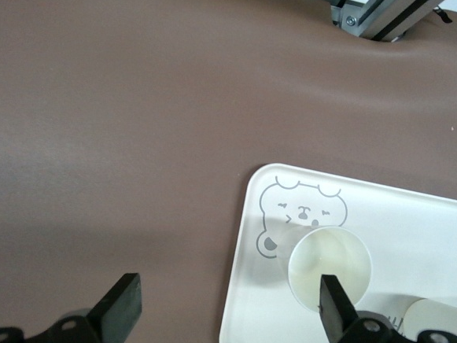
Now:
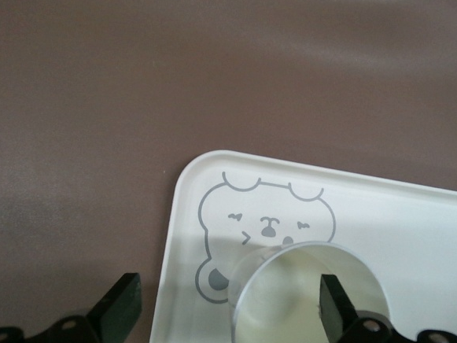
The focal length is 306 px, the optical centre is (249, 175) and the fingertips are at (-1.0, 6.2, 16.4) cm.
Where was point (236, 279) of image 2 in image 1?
[281, 244]
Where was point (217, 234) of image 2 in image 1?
[270, 215]
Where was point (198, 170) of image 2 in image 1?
[261, 175]
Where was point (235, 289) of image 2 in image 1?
[281, 250]
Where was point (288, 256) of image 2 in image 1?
[314, 234]
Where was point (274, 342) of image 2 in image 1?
[303, 283]
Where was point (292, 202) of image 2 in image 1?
[320, 197]
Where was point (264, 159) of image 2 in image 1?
[304, 170]
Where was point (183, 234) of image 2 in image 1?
[250, 214]
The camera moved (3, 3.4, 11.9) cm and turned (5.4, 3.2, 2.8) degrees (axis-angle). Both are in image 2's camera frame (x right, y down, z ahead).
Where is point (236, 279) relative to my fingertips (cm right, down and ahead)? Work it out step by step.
Same point in image 1: (281, 244)
Lens distortion: small
Without the rotation = (281, 244) rotated by (-5.4, -3.2, -2.8) degrees = (269, 273)
Shift in x = 269 - 236 = 33 px
Pixels from centre = 269 - 249 = 20 px
Depth = (focal length * move right - pixels from centre * move ahead) / shift = (306 * 3 - 20 * 11.9) / 33 = (918 - 238) / 33 = 680 / 33 = 20.6 cm
Right of the camera = (x - centre x) * depth / focal length = (236 - 249) * 20.6 / 306 = -0.9 cm
Down from the camera = (y - centre y) * depth / focal length = (279 - 175) * 20.6 / 306 = 7.0 cm
Offset = (right, down, depth) - fingertips = (-0.9, 7.0, 20.6) - (-1.0, 6.2, 16.4) = (0.1, 0.8, 4.2) cm
Between the fingers? no
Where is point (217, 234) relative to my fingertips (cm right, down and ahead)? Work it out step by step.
Same point in image 1: (270, 215)
Lens distortion: small
Without the rotation = (270, 215) rotated by (-5.4, -3.2, -2.8) degrees = (256, 244)
Shift in x = 256 - 217 = 39 px
Pixels from centre = 256 - 249 = 7 px
Depth = (focal length * move right - pixels from centre * move ahead) / shift = (306 * 3 - 7 * 11.9) / 39 = (918 - 83.3) / 39 = 834.7 / 39 = 21.4 cm
Right of the camera = (x - centre x) * depth / focal length = (217 - 249) * 21.4 / 306 = -2.2 cm
Down from the camera = (y - centre y) * depth / focal length = (234 - 175) * 21.4 / 306 = 4.1 cm
Offset = (right, down, depth) - fingertips = (-2.2, 4.1, 21.4) - (-1.0, 6.2, 16.4) = (-1.2, -2.1, 5.0) cm
Between the fingers? no
